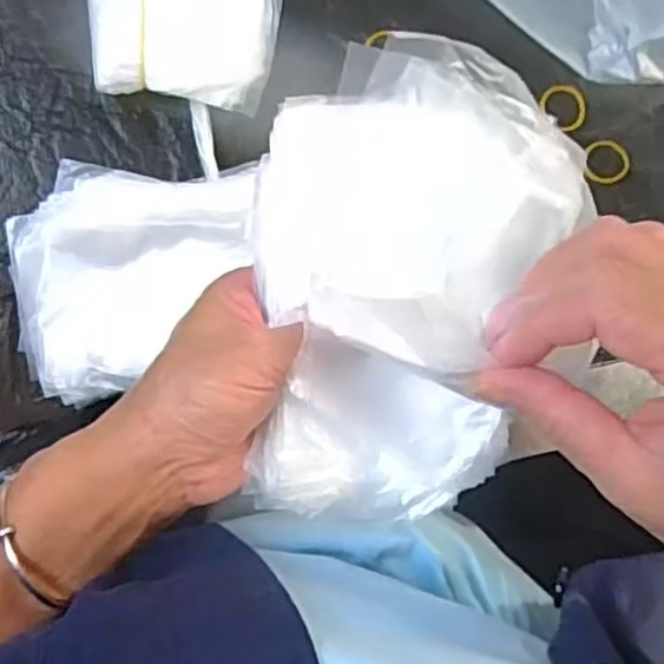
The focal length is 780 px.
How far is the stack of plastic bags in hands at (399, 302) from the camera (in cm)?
29.4
